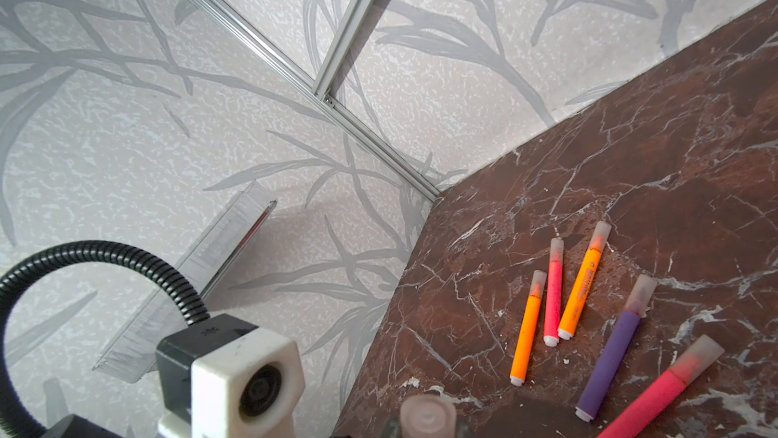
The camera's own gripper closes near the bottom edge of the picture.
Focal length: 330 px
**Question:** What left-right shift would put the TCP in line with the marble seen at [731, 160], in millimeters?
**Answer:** 294 millimeters right

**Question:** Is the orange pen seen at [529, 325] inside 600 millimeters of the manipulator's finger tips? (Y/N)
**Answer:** Y

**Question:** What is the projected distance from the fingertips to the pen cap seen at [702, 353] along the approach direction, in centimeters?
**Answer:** 11.4 centimeters

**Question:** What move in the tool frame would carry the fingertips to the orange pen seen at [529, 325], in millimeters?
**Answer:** 127 millimeters right; 158 millimeters down; 235 millimeters forward

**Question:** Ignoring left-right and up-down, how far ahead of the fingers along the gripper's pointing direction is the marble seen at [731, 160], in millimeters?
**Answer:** 242 millimeters

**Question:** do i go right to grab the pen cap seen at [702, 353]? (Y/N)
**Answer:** Y

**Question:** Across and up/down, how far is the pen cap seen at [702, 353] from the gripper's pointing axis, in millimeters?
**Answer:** 206 millimeters right; 83 millimeters down

